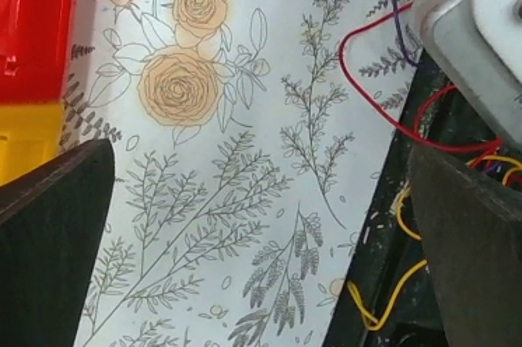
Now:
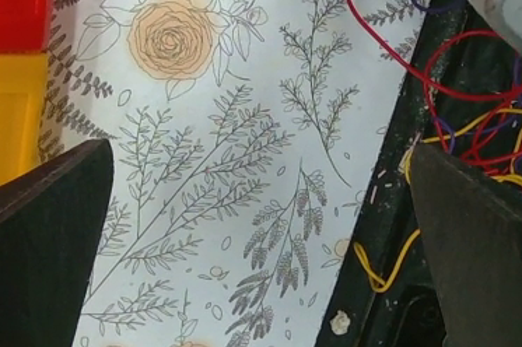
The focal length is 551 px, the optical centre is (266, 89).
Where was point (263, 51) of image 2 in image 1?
[265, 100]
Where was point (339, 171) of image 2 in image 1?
[335, 213]
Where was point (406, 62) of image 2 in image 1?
[398, 110]
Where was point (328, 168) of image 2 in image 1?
[324, 211]
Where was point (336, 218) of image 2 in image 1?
[331, 259]
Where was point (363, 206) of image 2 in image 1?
[357, 247]
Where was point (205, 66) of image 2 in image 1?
[210, 113]
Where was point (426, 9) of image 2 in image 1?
[417, 62]
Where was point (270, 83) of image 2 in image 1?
[271, 130]
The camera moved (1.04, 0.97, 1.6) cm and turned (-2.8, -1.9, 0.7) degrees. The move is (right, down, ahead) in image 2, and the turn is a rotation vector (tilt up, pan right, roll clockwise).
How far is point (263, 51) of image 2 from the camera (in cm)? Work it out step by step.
Match in image 1: (265, 100)
Lens distortion: small
With the camera's turn undone = (265, 100) rotated by (2.8, 1.9, -0.7) degrees = (283, 73)
Shift in y = 73 - 51 = 22 px
Pixels from centre = 73 - 89 = -16 px
Depth = (focal length * move down - pixels from centre * move ahead) / shift = (551 * 0.97 - (-16) * 1.6) / 22 = (534.47 - (-25.6)) / 22 = 560.07 / 22 = 25.5 cm
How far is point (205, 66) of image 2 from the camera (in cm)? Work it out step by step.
Match in image 1: (210, 113)
Lens distortion: small
With the camera's turn undone = (210, 113) rotated by (2.8, 1.9, -0.7) degrees = (229, 87)
Shift in x = 229 - 205 = 24 px
Pixels from centre = 229 - 266 = -37 px
Depth = (focal length * move right - pixels from centre * move ahead) / shift = (551 * 1.04 - (-37) * 1.6) / 24 = (573.04 - (-59.2)) / 24 = 632.24 / 24 = 26.3 cm
